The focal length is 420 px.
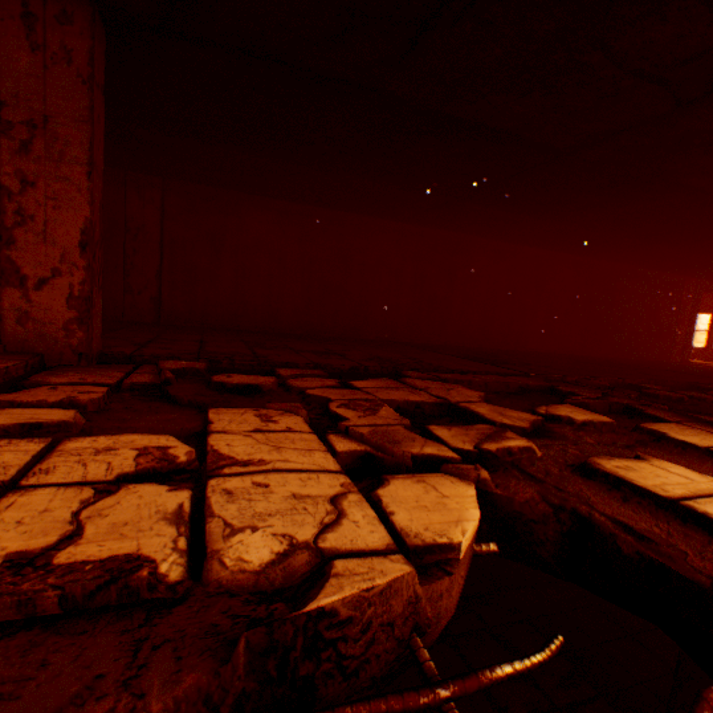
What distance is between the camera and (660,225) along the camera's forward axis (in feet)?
24.6

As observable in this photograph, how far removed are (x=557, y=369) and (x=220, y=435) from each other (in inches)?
229

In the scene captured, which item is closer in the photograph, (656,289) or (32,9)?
(32,9)

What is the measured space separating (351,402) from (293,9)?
9.45ft

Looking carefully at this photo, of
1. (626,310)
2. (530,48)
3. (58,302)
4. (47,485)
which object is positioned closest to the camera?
(47,485)

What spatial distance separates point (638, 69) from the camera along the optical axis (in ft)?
10.9

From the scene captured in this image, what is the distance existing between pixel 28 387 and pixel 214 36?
3088mm

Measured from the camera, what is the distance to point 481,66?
3.54 meters

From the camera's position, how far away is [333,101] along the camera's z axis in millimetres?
4404

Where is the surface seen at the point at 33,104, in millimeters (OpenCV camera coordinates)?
(-2361, -1846, 3317)

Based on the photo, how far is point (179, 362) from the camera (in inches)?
154

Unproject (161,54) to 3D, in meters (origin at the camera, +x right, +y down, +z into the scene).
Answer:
(-1.72, -2.66, 3.96)

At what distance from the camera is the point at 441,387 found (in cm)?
376

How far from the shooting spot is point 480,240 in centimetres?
1029

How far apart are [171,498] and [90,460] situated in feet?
1.62

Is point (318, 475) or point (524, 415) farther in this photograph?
point (524, 415)

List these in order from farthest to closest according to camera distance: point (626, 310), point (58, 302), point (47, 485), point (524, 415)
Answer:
point (626, 310) → point (58, 302) → point (524, 415) → point (47, 485)

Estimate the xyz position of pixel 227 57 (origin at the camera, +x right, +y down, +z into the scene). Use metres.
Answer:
(-1.12, -2.60, 3.86)

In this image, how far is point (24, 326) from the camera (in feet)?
11.3

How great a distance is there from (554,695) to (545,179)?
615 cm

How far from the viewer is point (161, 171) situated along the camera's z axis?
7.64 meters

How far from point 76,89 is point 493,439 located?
3922mm

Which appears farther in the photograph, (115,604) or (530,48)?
(530,48)
